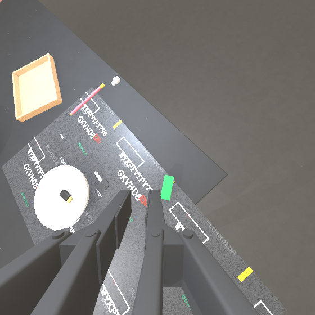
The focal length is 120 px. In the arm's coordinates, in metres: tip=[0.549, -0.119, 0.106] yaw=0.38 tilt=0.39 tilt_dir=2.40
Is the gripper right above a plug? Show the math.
Plug: pixel (66, 196)
Spot straight below the gripper: (161, 190)
Error right in the picture ~ -0.252 m
Error up in the picture ~ -0.018 m
Picture right, in the arm's axes = (cos(yaw), sin(yaw)) = (cos(0.38), sin(0.38)) = (0.929, 0.371)
Picture up, in the arm's axes = (-sin(yaw), cos(yaw)) = (-0.371, 0.929)
Move = error right * picture right + error up * picture up = -0.252 * (0.929, 0.371) + (-0.018) * (-0.371, 0.929) = (-0.227, -0.110) m
Target = tip + move = (0.549, -0.119) + (-0.227, -0.110) = (0.322, -0.229) m
Distance to move = sqrt((-0.227)**2 + (-0.110)**2) = 0.252 m
Lined up (within 0.02 m)? 0.252 >= 0.02, so no
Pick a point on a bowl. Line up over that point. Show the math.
Bowl: pixel (53, 201)
Spot straight below the gripper: (161, 190)
Error right in the picture ~ -0.292 m
Error up in the picture ~ -0.033 m
Picture right, in the arm's axes = (cos(yaw), sin(yaw)) = (cos(0.38), sin(0.38)) = (0.929, 0.371)
Picture up, in the arm's axes = (-sin(yaw), cos(yaw)) = (-0.371, 0.929)
Move = error right * picture right + error up * picture up = -0.292 * (0.929, 0.371) + (-0.033) * (-0.371, 0.929) = (-0.259, -0.139) m
Target = tip + move = (0.549, -0.119) + (-0.259, -0.139) = (0.290, -0.258) m
Distance to move = sqrt((-0.259)**2 + (-0.139)**2) = 0.294 m
Already lined up (within 0.02 m)? 0.294 >= 0.02, so no
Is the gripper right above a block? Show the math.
Block: pixel (167, 187)
Spot straight below the gripper: (161, 190)
Error right in the picture ~ 0.012 m
Error up in the picture ~ 0.006 m
Picture right, in the arm's axes = (cos(yaw), sin(yaw)) = (cos(0.38), sin(0.38)) = (0.929, 0.371)
Picture up, in the arm's axes = (-sin(yaw), cos(yaw)) = (-0.371, 0.929)
Move = error right * picture right + error up * picture up = 0.012 * (0.929, 0.371) + 0.006 * (-0.371, 0.929) = (0.009, 0.010) m
Target = tip + move = (0.549, -0.119) + (0.009, 0.010) = (0.558, -0.109) m
Distance to move = sqrt(0.009**2 + 0.010**2) = 0.013 m
Lined up (within 0.02 m)? 0.013 < 0.02, so yes
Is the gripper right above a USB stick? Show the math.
USB stick: pixel (115, 80)
Spot straight below the gripper: (161, 190)
Error right in the picture ~ -0.141 m
Error up in the picture ~ 0.318 m
Picture right, in the arm's axes = (cos(yaw), sin(yaw)) = (cos(0.38), sin(0.38)) = (0.929, 0.371)
Picture up, in the arm's axes = (-sin(yaw), cos(yaw)) = (-0.371, 0.929)
Move = error right * picture right + error up * picture up = -0.141 * (0.929, 0.371) + 0.318 * (-0.371, 0.929) = (-0.249, 0.243) m
Target = tip + move = (0.549, -0.119) + (-0.249, 0.243) = (0.300, 0.124) m
Distance to move = sqrt((-0.249)**2 + 0.243**2) = 0.348 m
Lined up (within 0.02 m)? 0.348 >= 0.02, so no
